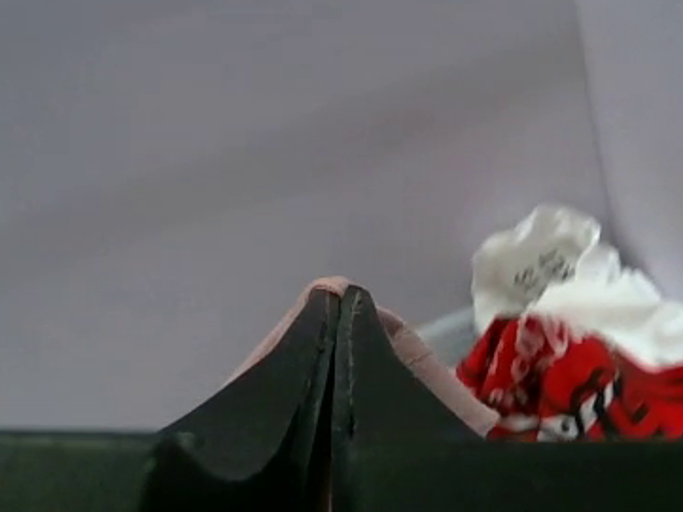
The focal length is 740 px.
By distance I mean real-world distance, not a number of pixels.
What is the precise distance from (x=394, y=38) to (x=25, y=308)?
1.476 ft

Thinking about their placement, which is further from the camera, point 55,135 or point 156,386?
point 156,386

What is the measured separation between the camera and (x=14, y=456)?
34 millimetres

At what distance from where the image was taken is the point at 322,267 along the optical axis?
0.78 m

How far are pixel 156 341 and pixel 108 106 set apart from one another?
0.25 metres

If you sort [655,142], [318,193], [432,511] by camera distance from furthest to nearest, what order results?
[318,193] → [655,142] → [432,511]

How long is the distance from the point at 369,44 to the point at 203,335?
0.35 meters

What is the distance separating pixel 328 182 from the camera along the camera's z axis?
0.74 m

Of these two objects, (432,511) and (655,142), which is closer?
(432,511)

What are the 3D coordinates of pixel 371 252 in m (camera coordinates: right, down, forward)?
(0.032, -0.004, 0.781)

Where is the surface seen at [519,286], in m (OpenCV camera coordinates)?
(0.192, 0.032, 0.795)

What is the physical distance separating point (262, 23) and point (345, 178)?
171 millimetres

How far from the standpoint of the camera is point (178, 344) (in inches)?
31.44

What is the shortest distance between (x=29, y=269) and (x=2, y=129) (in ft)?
0.46

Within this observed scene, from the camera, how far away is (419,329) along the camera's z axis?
82.6 centimetres

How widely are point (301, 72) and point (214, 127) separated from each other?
96 mm

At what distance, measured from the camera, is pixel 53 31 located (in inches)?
25.10

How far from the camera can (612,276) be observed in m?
0.75

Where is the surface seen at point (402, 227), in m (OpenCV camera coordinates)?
(0.064, -0.030, 0.773)

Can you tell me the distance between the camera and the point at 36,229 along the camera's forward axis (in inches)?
28.18

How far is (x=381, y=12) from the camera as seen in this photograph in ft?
2.19

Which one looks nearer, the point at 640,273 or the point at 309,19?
the point at 309,19

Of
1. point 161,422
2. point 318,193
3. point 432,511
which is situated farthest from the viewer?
point 161,422
